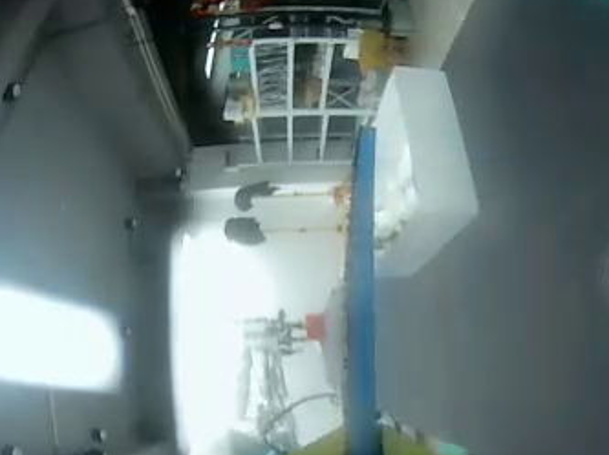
Question: Depth-wise, which is further back, pixel (180, 232) or pixel (266, 0)? Tell me briefly.
Answer: Pixel (180, 232) is further away.

Question: Given 2 m, is pixel (277, 114) nearer the camera than that?
Answer: no

Question: Is pixel (196, 19) more than 4 m from where the picture was taken?
Answer: no

Question: Can you estimate how far pixel (180, 232) is from pixel (53, 231), in metres? Tell me briefly.
Answer: It's about 2.33 m.

Question: From where the camera sits, does pixel (53, 231) lie nearer than pixel (556, 260)?
Answer: no

Question: How far into the scene is pixel (291, 21), counting from the camera, in metres? Tell me briefly.
Answer: Depth: 3.14 m.

Question: Not the pixel distance, the real one: how far is pixel (266, 0) from pixel (196, 19), in metres? Tell me briefly.
Answer: Roughly 0.66 m in a straight line.

